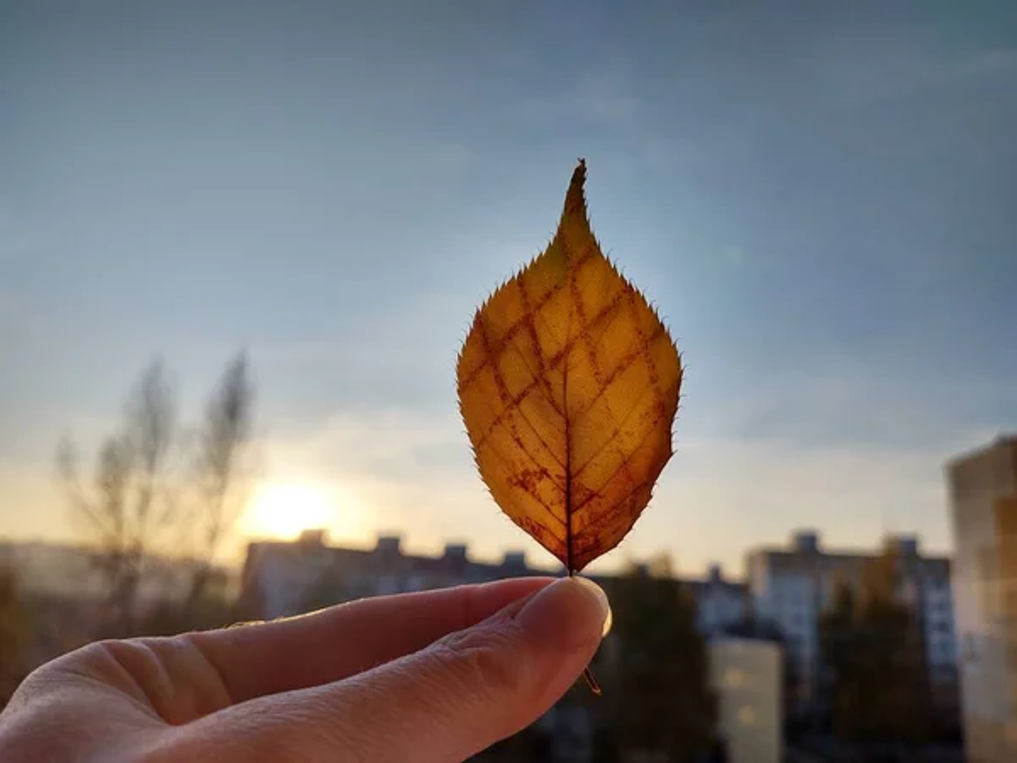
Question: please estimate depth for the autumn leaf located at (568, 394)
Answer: 26.7 centimeters.

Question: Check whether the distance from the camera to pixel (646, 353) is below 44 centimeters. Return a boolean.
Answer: True

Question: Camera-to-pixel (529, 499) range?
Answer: 27.0 centimeters.

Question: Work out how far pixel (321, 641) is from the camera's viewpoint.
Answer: 28.3 centimeters.

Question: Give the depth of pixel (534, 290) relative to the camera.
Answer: 26.7 centimeters.

